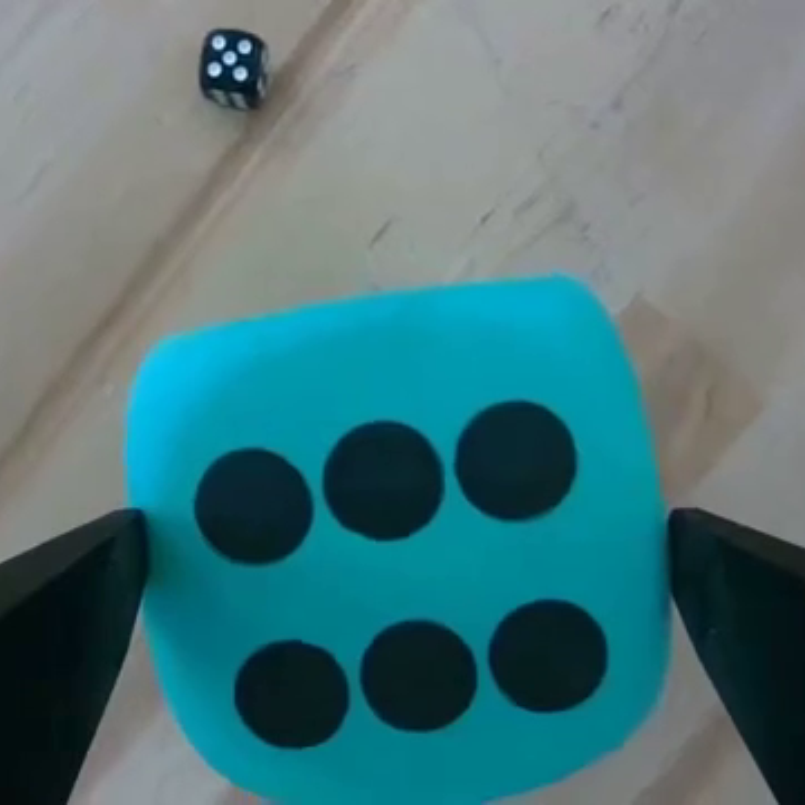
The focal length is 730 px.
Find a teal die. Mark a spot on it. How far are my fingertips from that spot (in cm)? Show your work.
Where the fingertips would meet: pixel (411, 535), depth ~ 11.0 cm
Teal die: pixel (394, 537), depth ~ 10.3 cm
Forward = object depth - fingertip depth = 10.3 - 11.0 = -0.7 cm
Right of the fingertips ~ -0.3 cm
Down from the fingertips ~ -0.1 cm
Total distance = sqrt(forward**2 + right**2 + down**2) = sqrt((-0.7)**2 + (-0.3)**2 + (-0.1)**2) = 0.8 cm
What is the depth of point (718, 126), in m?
0.17
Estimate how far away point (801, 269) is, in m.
0.18
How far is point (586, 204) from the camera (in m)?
0.18
